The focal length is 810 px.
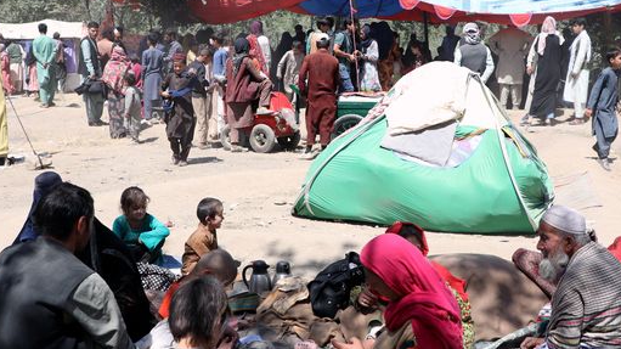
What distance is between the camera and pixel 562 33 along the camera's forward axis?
716 inches

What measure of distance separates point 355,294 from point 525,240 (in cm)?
270

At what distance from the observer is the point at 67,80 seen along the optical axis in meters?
22.4

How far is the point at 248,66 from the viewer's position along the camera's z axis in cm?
1099

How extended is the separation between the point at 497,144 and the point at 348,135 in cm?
136

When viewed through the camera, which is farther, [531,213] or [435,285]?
[531,213]

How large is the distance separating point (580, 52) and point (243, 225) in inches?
329

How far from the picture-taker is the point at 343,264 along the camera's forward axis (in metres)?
4.73

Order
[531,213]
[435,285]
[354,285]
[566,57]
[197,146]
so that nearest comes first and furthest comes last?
1. [435,285]
2. [354,285]
3. [531,213]
4. [197,146]
5. [566,57]

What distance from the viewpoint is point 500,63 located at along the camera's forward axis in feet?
50.4

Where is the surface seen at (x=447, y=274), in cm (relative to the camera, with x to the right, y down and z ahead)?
(76, 55, 445)

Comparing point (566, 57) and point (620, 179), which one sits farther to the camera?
point (566, 57)

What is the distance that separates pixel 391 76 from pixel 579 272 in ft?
38.7

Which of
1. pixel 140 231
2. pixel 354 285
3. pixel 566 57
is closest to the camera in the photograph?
pixel 354 285

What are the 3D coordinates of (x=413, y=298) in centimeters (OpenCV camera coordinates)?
(38, 45, 294)

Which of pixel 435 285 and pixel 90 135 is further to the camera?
pixel 90 135

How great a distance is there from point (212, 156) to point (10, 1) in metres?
23.7

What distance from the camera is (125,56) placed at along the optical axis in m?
13.3

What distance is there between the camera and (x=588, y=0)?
14.0 metres

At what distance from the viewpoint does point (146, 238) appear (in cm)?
544

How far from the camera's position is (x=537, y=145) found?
1157 centimetres

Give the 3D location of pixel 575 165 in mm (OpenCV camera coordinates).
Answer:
(3259, -104, 9979)

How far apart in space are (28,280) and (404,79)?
5189 millimetres
